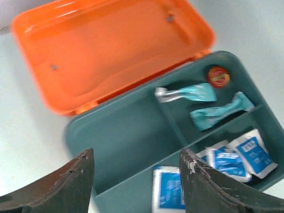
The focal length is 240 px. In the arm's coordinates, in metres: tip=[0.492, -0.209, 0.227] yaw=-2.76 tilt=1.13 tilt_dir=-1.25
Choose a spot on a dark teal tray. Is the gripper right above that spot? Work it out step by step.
Dark teal tray: at (123, 135)
Where the gripper would land: (123, 168)
Error right in the image ≈ -0.001 m
Error up in the image ≈ 0.035 m
Image right, in the arm's axes = (cos(yaw), sin(yaw)) = (cos(-2.76), sin(-2.76)) = (-0.928, -0.372)
Image up, in the arm's axes = (-sin(yaw), cos(yaw)) = (0.372, -0.928)
Move = error right × image right + error up × image up = -0.001 × (-0.928, -0.372) + 0.035 × (0.372, -0.928) = (0.014, -0.032) m
Goal = tip + move = (0.492, -0.209) + (0.014, -0.032) = (0.506, -0.241) m
Length of the move = √(0.014² + (-0.032)²) = 0.035 m
Lined up (within 0.02 m)? 0.035 ≥ 0.02, so no
